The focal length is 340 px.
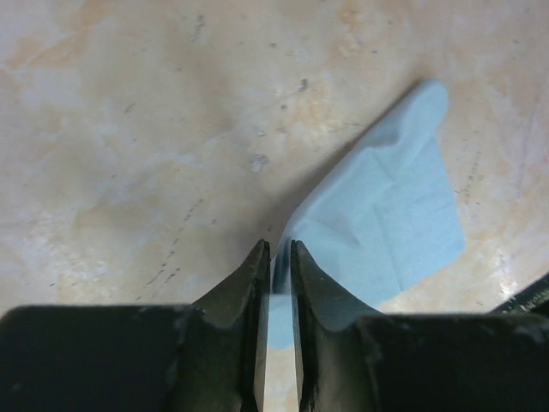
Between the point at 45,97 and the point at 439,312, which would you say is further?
the point at 439,312

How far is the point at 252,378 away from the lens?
7.4 centimetres

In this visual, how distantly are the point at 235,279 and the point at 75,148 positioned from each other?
0.319 feet

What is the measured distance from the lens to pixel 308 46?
0.521ft

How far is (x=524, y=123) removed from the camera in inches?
7.92

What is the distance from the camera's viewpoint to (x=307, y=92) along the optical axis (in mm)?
163

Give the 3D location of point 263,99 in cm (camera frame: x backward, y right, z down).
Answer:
(-15.8, -0.7, -5.1)

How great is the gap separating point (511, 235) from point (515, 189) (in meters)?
0.031

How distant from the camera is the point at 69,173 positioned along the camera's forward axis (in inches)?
5.64

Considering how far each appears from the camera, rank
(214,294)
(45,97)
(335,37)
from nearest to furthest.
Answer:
(214,294), (45,97), (335,37)

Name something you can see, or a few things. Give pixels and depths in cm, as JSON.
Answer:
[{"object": "blue cloth", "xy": [386, 207], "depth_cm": 18.7}]

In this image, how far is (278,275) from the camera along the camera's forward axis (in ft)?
0.540

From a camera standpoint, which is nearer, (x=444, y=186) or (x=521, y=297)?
(x=444, y=186)

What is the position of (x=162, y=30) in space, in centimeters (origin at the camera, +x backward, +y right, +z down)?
(-14.2, -5.0, -7.5)

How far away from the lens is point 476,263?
0.701 ft

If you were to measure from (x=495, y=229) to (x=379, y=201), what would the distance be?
89 millimetres

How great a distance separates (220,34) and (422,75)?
107mm

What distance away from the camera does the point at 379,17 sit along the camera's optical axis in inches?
6.49
